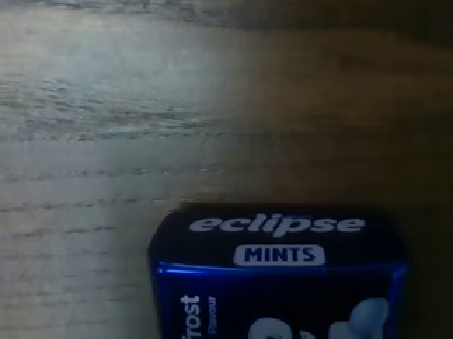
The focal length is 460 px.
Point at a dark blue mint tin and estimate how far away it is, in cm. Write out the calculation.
Position in the image: (278, 278)
Opposite edges: (160, 325), (396, 325)
Size in pixels = 396 - 160 = 236 px
Actual size ~ 3.4 cm
Distance from the camera = focal length * actual size / size in pixels = 460 * 3.4 / 236 = 6.6 cm
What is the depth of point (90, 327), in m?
0.092
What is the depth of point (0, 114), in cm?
7.8
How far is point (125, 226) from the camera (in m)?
0.085
